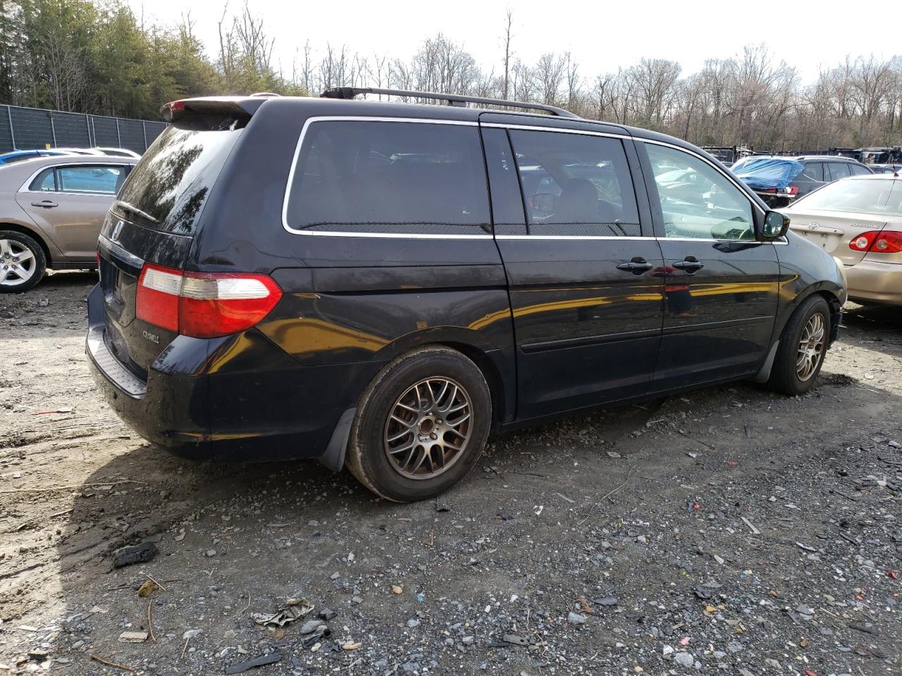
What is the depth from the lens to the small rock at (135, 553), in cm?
286.5
